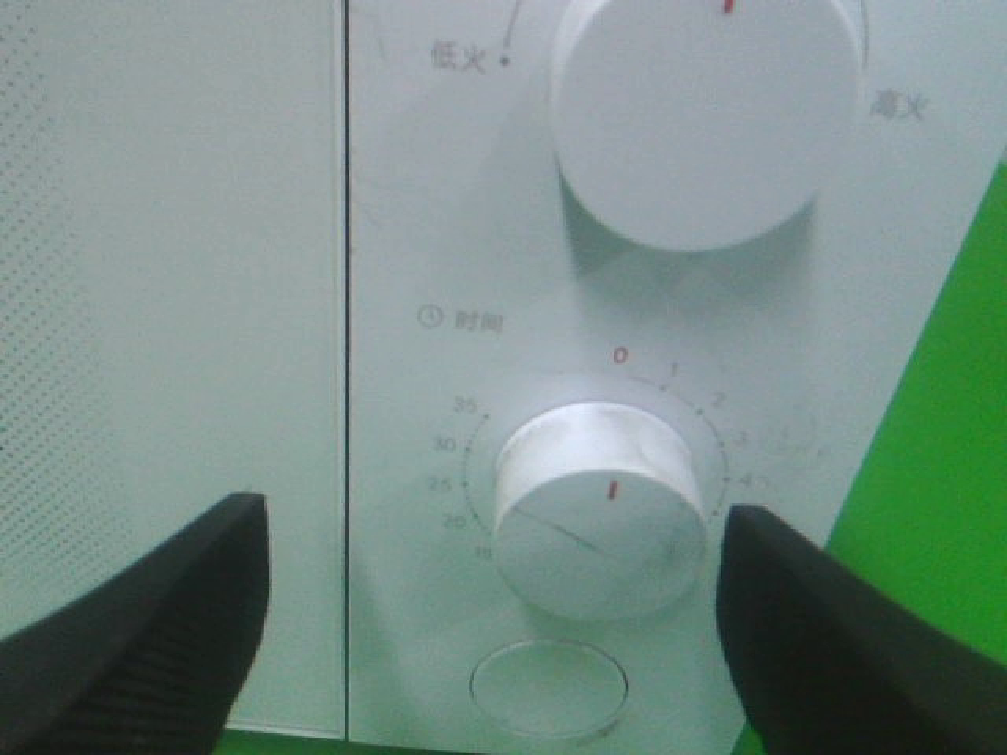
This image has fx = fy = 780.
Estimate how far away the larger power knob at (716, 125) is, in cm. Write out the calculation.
Actual span ≈ 3.6 cm
Edges: (556, 125), (850, 125)
Span in the image = 850 − 556 = 294 px
Depth = focal length × actual span ÷ span in the image = 780 × 3.6 ÷ 294 = 9.6 cm
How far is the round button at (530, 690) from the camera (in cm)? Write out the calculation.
Actual span ≈ 3.5 cm
Edges: (471, 690), (627, 690)
Span in the image = 627 − 471 = 156 px
Depth = focal length × actual span ÷ span in the image = 780 × 3.5 ÷ 156 = 17.5 cm
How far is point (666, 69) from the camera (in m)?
0.09
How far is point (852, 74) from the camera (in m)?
0.09
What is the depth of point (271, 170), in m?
0.12
